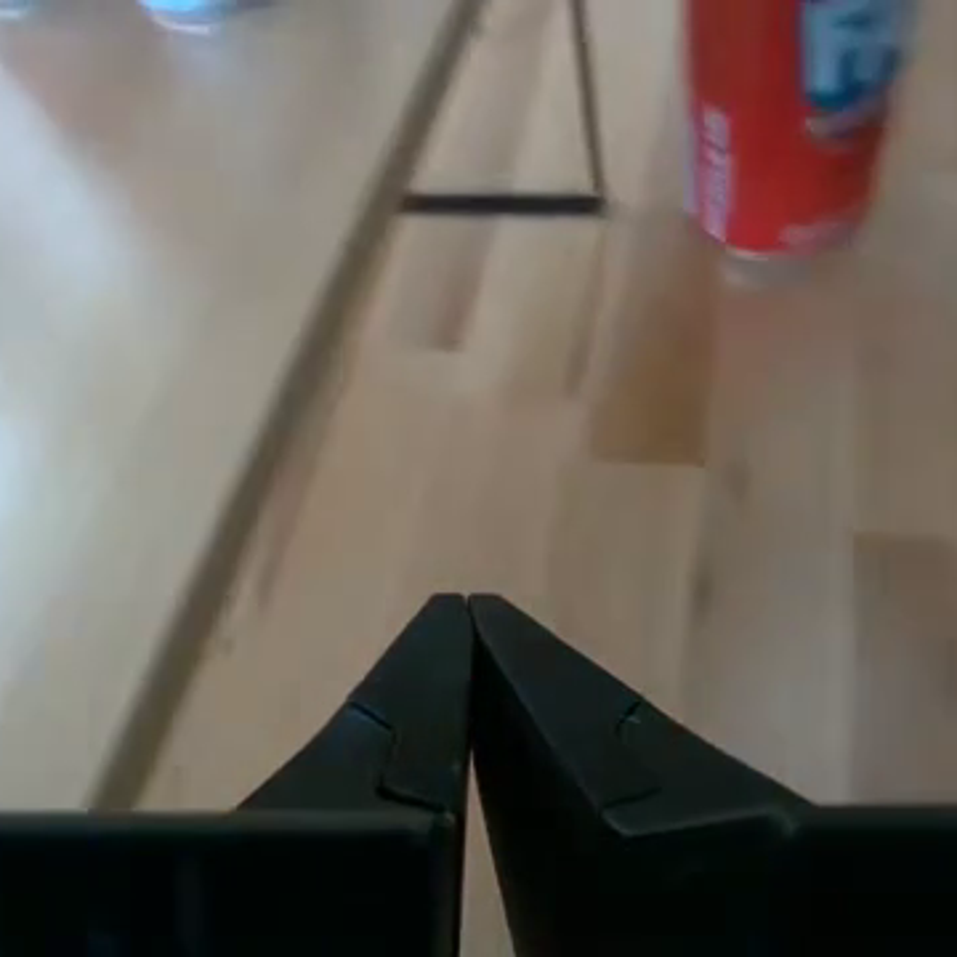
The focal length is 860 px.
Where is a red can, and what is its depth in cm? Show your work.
Pixel: (796, 62)
Edges: (692, 128), (883, 128)
Size in pixels = 883 - 692 = 191 px
Physical size ≈ 5.7 cm
Distance from the camera = focal length * physical size / size in pixels = 860 * 5.7 / 191 = 25.7 cm
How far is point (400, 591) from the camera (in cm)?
28.8
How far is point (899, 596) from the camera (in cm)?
24.1
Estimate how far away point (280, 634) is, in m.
0.29
